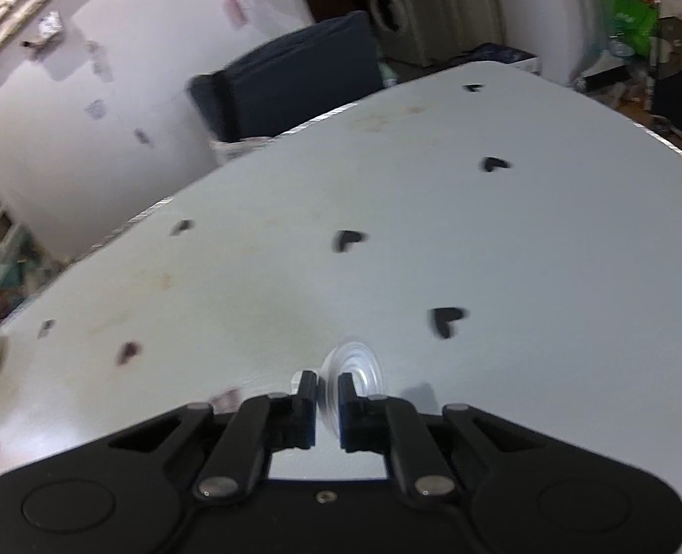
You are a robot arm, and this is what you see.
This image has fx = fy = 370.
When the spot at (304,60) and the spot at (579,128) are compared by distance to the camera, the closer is the spot at (579,128).
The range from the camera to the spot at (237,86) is 59 centimeters.
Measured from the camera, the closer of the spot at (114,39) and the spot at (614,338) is the spot at (614,338).
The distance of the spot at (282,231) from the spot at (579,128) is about 34 centimeters.
